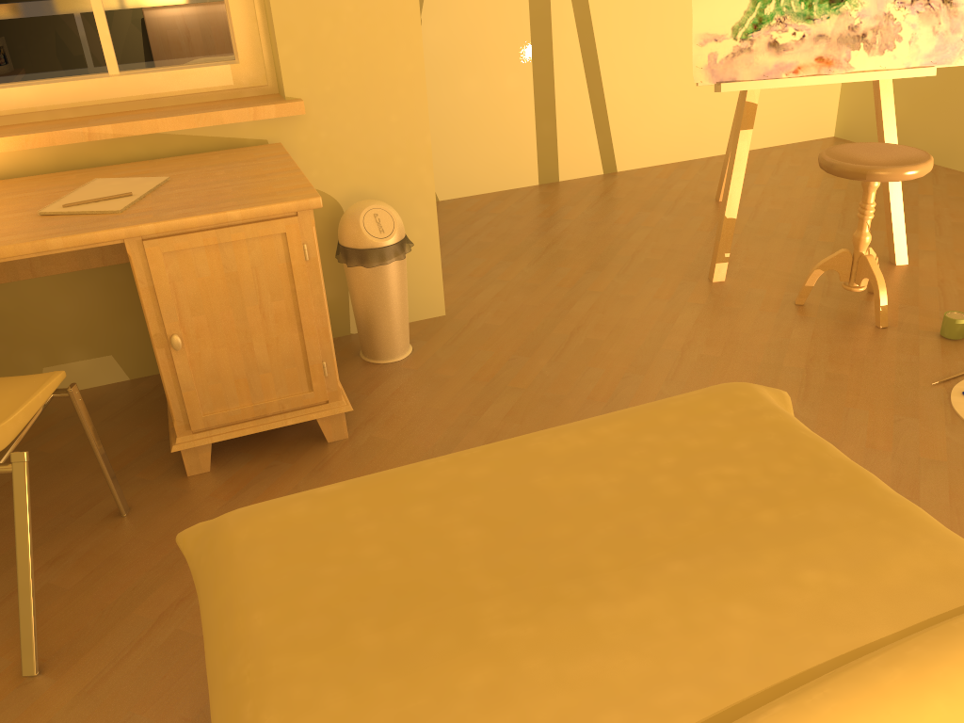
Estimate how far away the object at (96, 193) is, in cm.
217.7
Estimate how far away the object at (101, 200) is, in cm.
211.1
